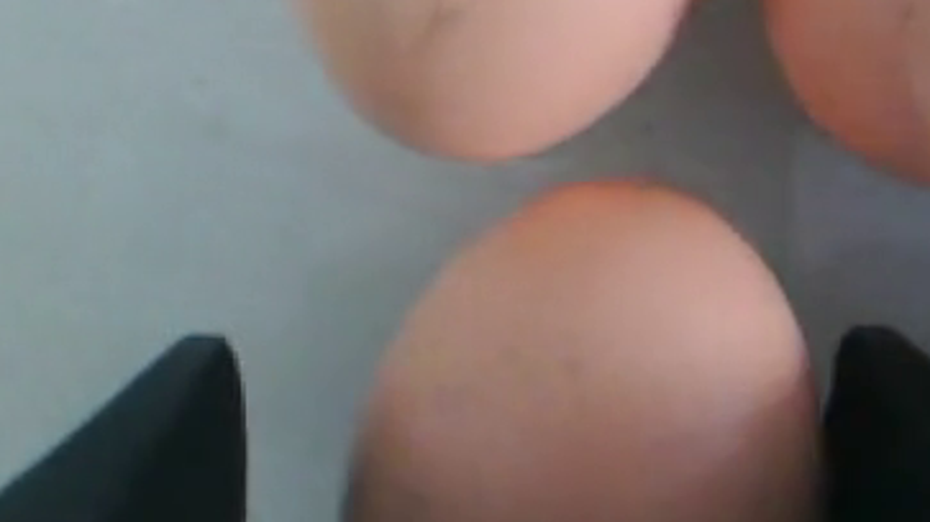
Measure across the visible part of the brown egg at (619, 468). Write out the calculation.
Real size ≈ 3.9 cm
Endpoints: (352, 468), (821, 468)
Apparent size = 821 - 352 = 469 px
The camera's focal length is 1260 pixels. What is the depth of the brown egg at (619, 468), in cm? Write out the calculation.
Depth = focal length × real size / apparent size = 1260 × 3.9 / 469 = 10.5 cm
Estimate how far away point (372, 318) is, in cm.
14.8
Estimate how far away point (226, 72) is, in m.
0.152
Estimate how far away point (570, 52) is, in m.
0.101
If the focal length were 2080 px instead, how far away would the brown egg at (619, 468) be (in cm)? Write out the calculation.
Depth = focal length × real size / apparent size = 2080 × 3.9 / 469 = 17.3 cm
